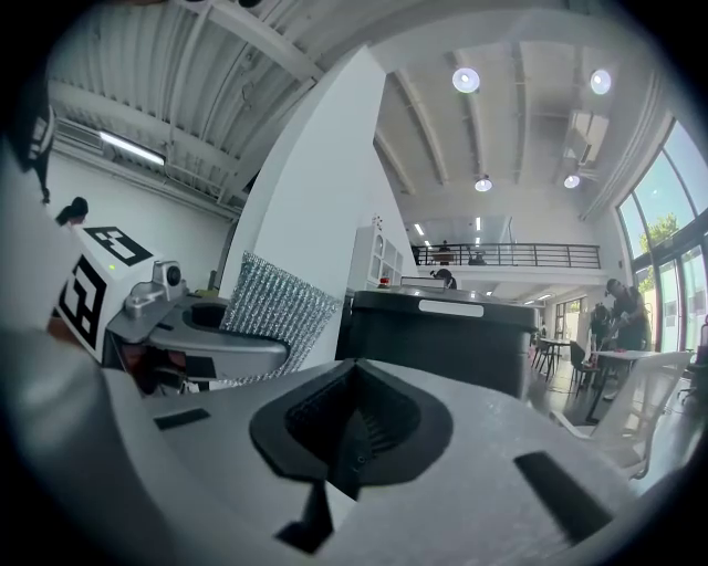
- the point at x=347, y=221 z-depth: 42.2 cm
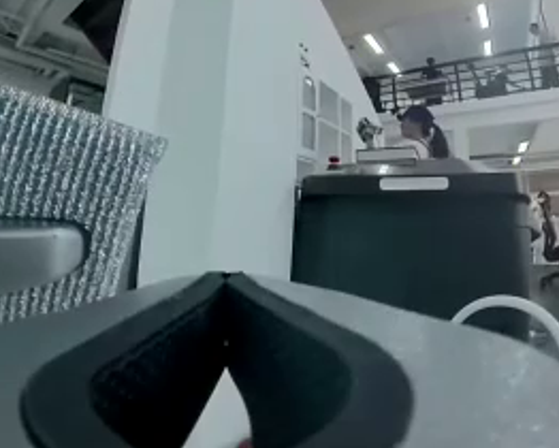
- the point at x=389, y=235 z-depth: 70.0 cm
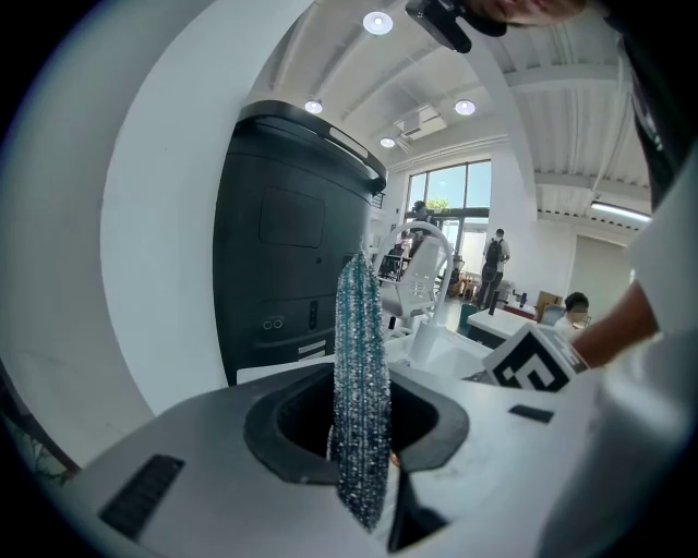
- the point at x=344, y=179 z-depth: 42.8 cm
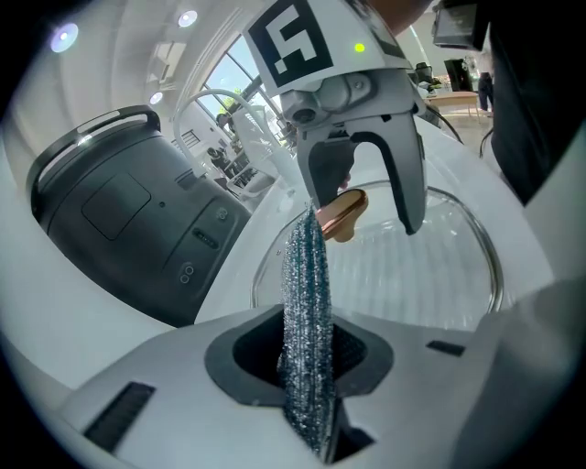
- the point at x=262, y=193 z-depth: 114.0 cm
